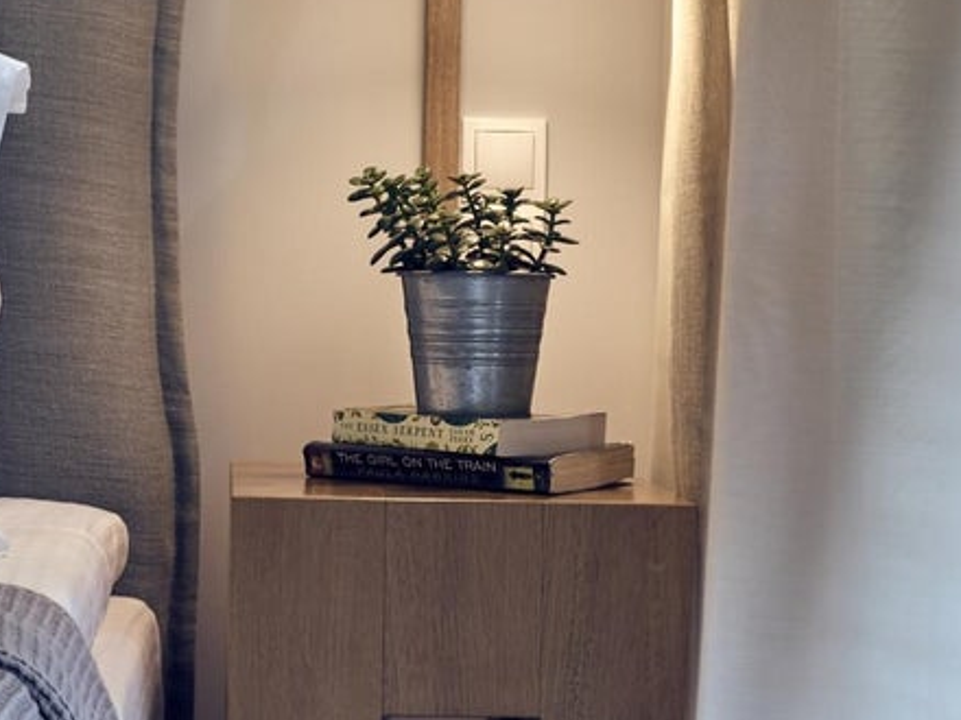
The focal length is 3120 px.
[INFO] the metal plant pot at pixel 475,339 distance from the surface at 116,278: 1.2 feet
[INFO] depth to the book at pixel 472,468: 7.8 feet
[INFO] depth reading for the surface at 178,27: 9.1 feet
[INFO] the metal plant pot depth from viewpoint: 8.1 feet
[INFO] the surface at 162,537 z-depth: 8.7 feet
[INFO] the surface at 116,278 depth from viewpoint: 8.7 feet
